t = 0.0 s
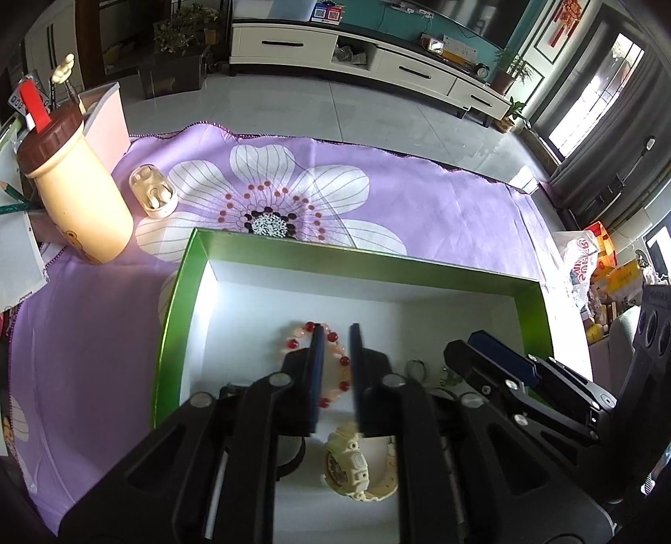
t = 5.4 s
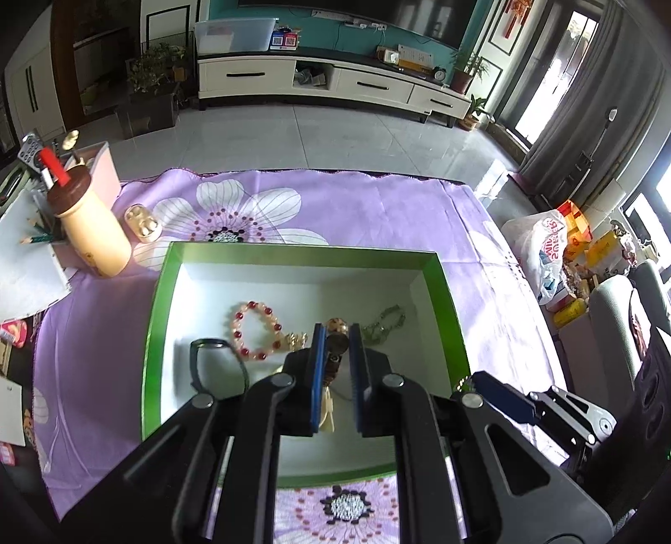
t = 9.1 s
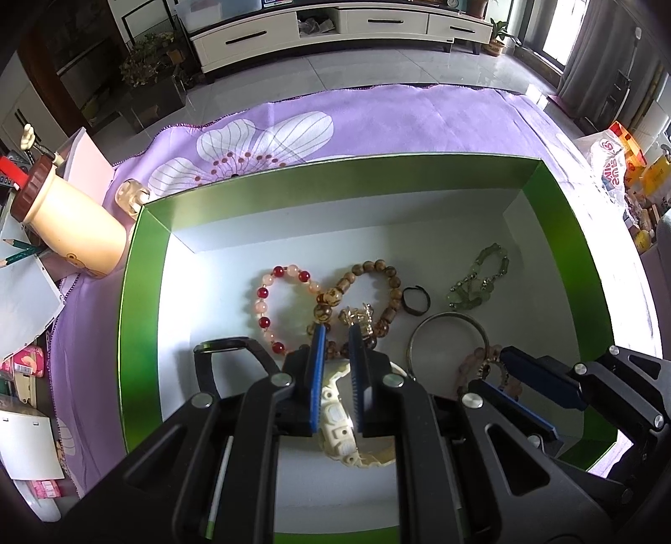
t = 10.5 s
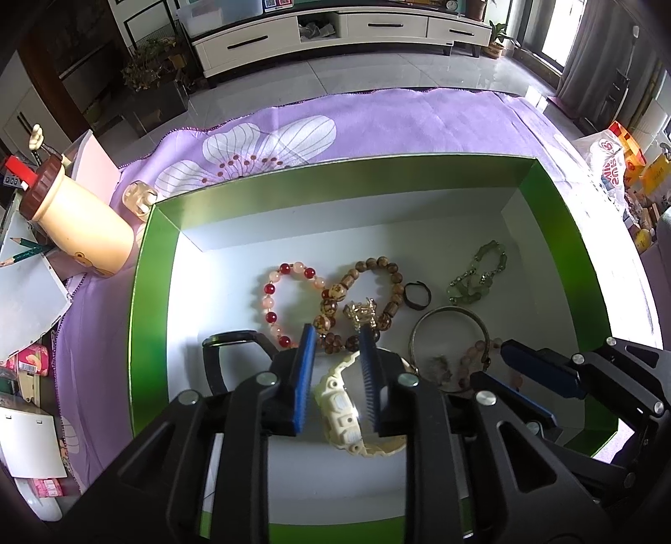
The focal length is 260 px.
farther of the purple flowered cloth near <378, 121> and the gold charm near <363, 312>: The purple flowered cloth
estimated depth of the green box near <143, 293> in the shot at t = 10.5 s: 4.7 in
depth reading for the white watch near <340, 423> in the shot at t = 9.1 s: 4.2 in
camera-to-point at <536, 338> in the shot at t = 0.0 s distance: 6.8 in
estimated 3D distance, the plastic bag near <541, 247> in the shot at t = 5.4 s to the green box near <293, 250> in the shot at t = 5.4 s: 41.9 in
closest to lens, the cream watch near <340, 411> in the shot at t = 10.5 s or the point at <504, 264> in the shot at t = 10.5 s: The cream watch near <340, 411> in the shot at t = 10.5 s
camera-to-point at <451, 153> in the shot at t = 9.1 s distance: 5.0 in
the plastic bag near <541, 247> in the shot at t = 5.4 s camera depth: 32.2 in
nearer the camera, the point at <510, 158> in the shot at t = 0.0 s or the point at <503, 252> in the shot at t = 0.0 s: The point at <503, 252> in the shot at t = 0.0 s
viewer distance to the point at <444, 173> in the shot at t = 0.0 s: 13.5 in
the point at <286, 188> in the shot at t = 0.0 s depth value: 9.9 in
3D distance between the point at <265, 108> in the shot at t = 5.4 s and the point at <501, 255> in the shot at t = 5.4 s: 63.8 in
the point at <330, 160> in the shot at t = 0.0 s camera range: 11.4 in
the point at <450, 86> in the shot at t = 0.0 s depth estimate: 52.6 in
